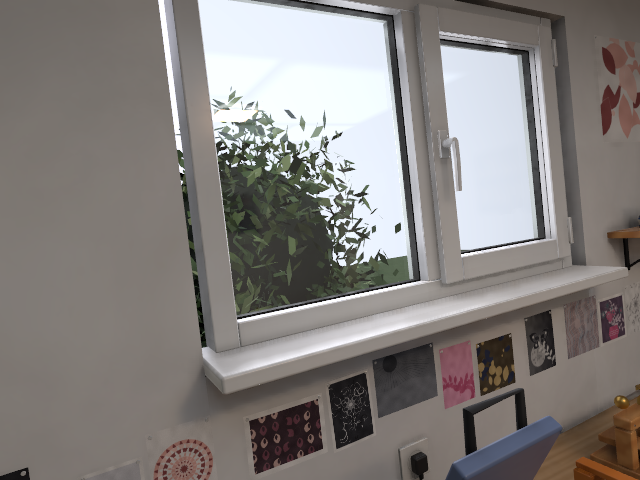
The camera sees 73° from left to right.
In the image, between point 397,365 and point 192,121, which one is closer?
point 192,121

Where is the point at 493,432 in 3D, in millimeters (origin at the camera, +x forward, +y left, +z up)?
(1149, -459, -510)

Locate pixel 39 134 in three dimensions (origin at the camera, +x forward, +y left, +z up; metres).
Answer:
(0.679, 0.438, 0.165)

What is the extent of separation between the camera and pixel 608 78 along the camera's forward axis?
56.47 inches

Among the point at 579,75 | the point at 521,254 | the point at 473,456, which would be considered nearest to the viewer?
the point at 473,456

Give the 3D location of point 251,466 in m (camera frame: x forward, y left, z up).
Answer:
(0.831, 0.131, -0.434)

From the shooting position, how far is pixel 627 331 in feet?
4.806

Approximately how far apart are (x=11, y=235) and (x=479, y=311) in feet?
2.926

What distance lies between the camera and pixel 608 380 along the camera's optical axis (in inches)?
55.37

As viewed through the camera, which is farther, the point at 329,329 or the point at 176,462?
the point at 329,329

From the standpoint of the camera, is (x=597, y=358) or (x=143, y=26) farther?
(x=597, y=358)

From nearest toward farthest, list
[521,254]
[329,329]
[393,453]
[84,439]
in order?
[84,439] < [329,329] < [393,453] < [521,254]

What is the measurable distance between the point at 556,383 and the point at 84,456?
4.017 feet

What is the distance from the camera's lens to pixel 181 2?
2.656 ft

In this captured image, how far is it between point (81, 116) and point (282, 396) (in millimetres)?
622

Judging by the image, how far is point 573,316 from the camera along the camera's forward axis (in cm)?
132.1

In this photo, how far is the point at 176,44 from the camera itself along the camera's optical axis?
2.666 ft

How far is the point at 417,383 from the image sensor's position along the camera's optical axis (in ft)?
3.371

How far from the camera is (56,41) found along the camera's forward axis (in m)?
0.692

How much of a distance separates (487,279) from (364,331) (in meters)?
0.489

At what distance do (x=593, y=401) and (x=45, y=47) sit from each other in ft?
5.483

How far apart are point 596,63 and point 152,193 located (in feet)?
4.722

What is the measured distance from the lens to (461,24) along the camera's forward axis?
3.686 ft
